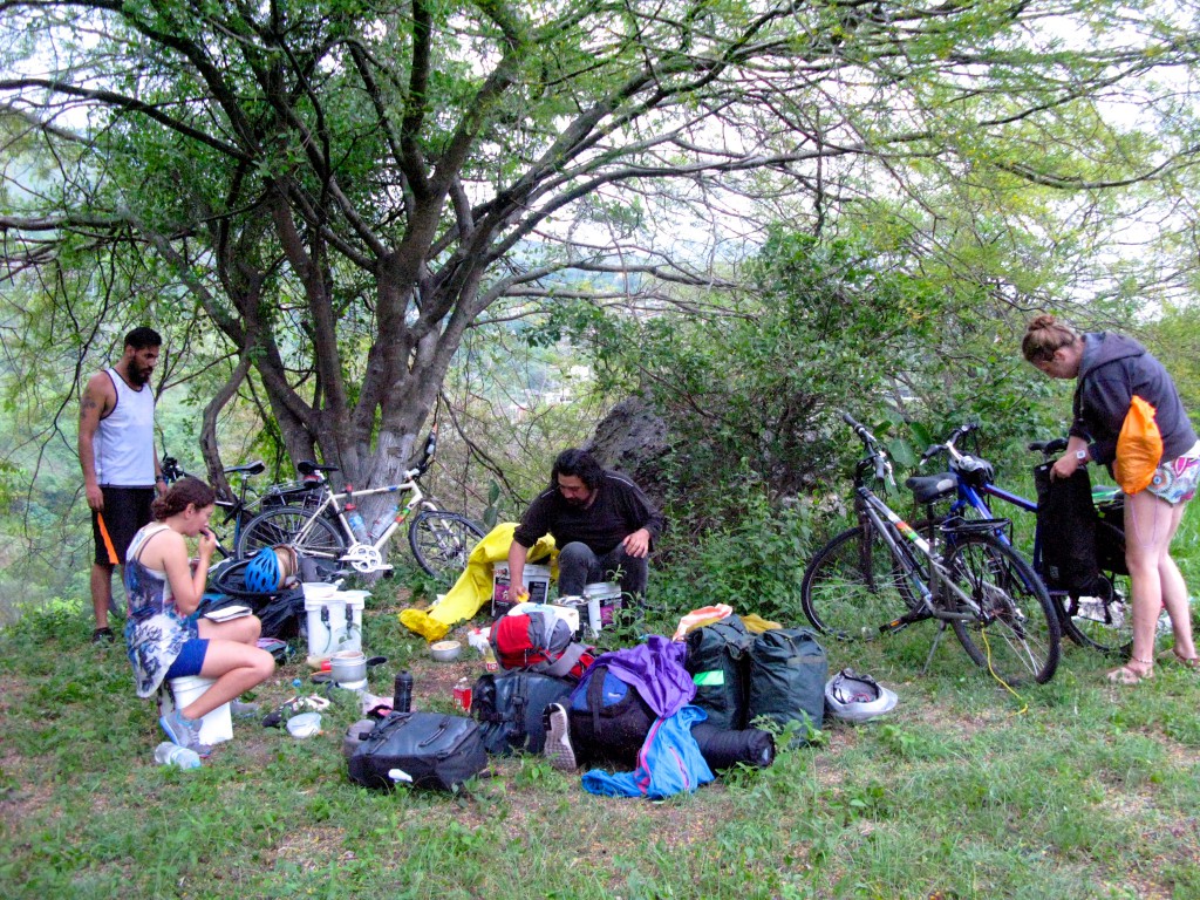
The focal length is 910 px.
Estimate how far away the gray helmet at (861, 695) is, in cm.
385.4
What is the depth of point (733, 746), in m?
3.406
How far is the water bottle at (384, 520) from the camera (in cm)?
694.9
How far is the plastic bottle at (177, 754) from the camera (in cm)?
356.6
